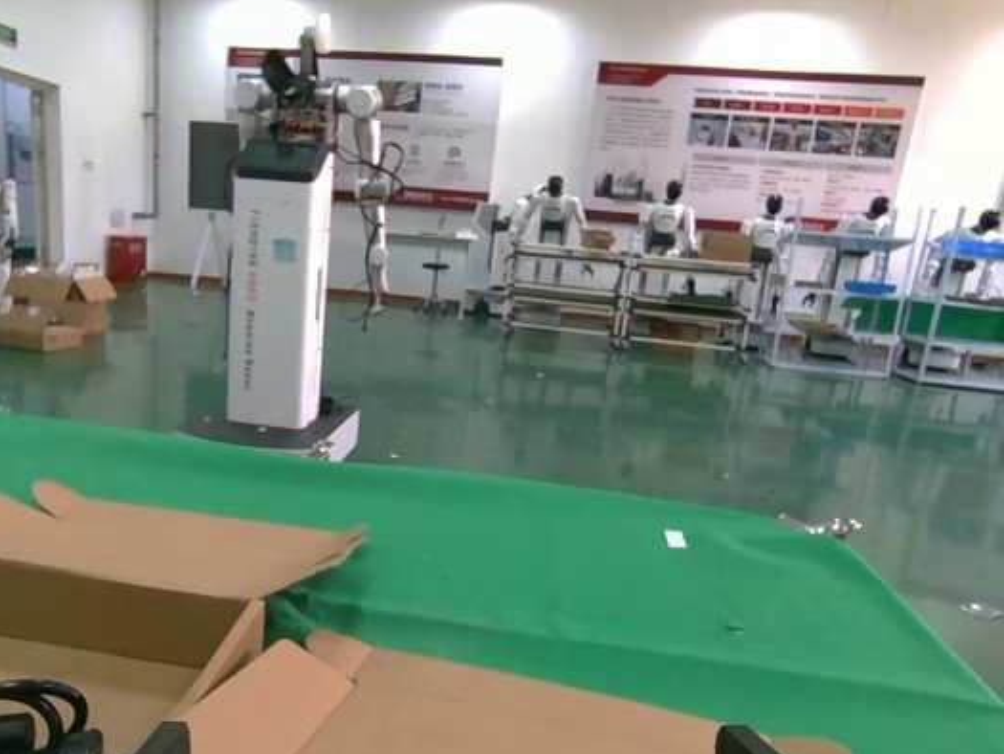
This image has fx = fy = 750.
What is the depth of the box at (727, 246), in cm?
604.5
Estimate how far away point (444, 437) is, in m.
3.661
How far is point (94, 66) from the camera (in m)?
6.506
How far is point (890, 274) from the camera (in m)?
5.933
